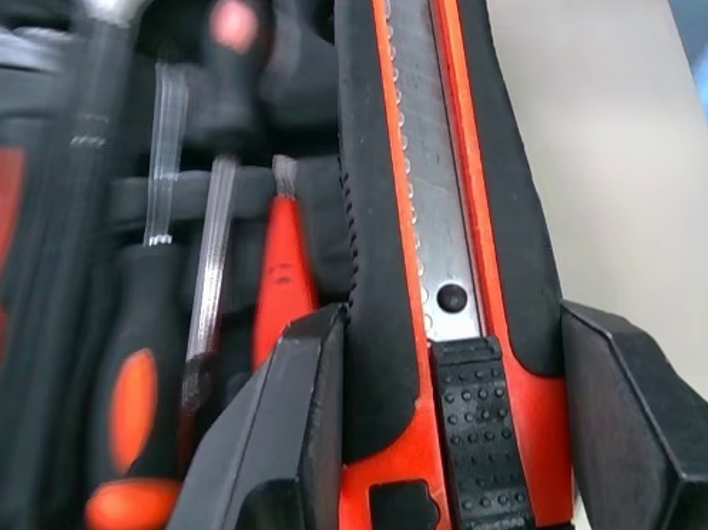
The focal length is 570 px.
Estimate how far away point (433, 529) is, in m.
0.087
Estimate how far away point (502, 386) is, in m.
0.095
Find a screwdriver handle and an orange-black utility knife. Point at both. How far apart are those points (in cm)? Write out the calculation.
Screwdriver handle: at (134, 448), depth ~ 14.4 cm
Orange-black utility knife: at (456, 476), depth ~ 8.9 cm
Difference across the image ~ 7.9 cm
Depth difference = 14.4 - 8.9 = 5.5 cm
Total distance = sqrt(difference across the image**2 + depth difference**2) = sqrt(7.9**2 + 5.5**2) = 9.6 cm
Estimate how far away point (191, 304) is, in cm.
17.1
